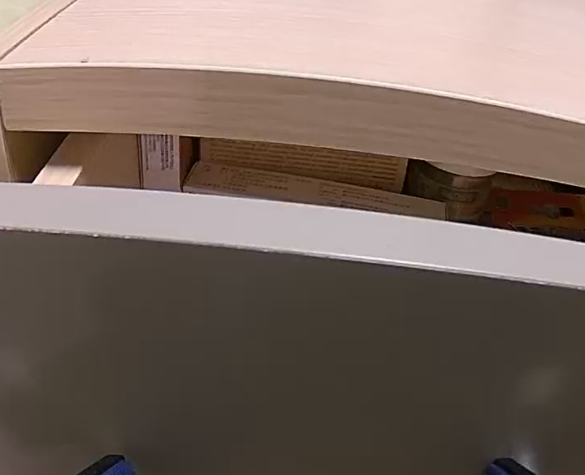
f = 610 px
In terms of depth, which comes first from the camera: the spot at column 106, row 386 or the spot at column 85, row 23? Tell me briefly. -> That would be the spot at column 106, row 386.
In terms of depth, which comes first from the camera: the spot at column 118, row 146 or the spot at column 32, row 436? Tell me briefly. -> That would be the spot at column 32, row 436.
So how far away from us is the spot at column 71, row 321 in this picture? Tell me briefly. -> 12.0 centimetres from the camera.
